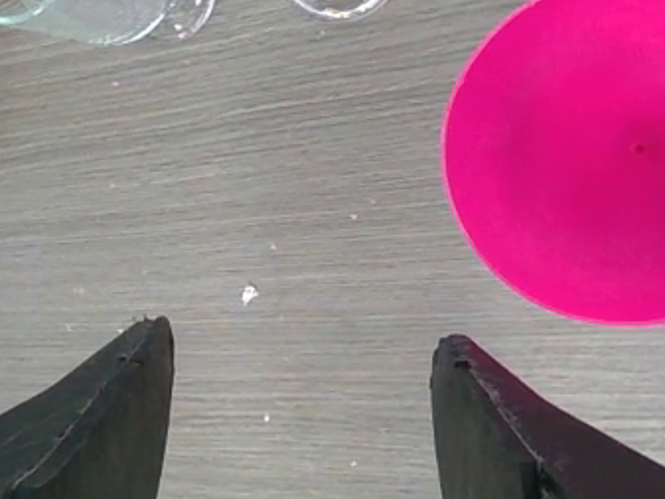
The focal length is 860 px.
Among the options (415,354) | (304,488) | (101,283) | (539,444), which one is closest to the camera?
(539,444)

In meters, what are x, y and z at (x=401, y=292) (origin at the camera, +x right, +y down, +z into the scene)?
(0.032, 0.020, 0.396)

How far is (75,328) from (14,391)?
0.202 ft

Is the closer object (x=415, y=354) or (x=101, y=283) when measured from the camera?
(x=415, y=354)

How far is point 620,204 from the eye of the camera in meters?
0.201

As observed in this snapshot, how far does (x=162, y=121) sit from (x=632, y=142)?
285mm

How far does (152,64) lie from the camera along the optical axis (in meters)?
0.434

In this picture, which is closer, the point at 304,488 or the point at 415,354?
the point at 415,354

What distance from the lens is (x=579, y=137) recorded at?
0.667 ft

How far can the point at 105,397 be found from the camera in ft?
0.340

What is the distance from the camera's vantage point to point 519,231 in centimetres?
20.8

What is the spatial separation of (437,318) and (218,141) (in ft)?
0.457

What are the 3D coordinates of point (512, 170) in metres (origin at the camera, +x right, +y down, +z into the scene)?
(0.043, -0.019, 0.208)

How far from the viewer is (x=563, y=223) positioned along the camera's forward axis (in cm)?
20.5

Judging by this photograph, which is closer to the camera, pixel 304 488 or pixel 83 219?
pixel 304 488

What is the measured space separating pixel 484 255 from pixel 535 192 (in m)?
0.020

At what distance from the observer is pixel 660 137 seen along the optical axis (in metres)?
0.197

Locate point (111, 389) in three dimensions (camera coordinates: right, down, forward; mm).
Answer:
(-28, 17, 106)

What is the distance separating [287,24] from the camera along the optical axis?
15.89 inches

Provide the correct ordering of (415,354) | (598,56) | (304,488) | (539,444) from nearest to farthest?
1. (539,444)
2. (598,56)
3. (415,354)
4. (304,488)

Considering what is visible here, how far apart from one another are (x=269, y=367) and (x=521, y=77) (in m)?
0.255

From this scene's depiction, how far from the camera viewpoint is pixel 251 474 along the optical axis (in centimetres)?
43.7

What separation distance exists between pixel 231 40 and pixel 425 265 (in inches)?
5.69
